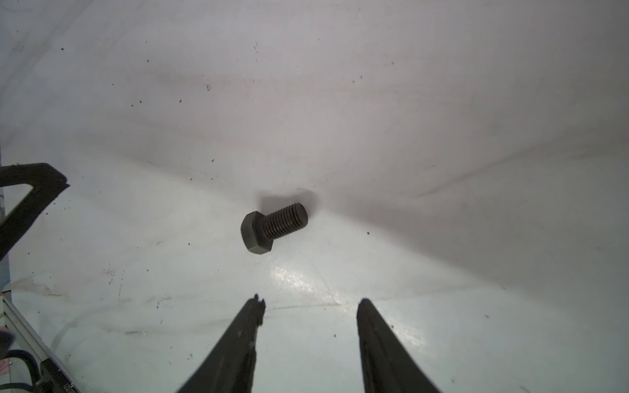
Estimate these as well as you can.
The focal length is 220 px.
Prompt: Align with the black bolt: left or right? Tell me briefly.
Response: The black bolt is positioned to the gripper's left.

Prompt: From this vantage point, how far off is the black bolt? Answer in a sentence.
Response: Seen from the camera, the black bolt lies at a depth of 13.8 centimeters.

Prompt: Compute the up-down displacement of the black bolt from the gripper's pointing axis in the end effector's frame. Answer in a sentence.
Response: In the wrist view, the vertical jog that puts the tool tip in line with the black bolt is 0.3 centimeters up.

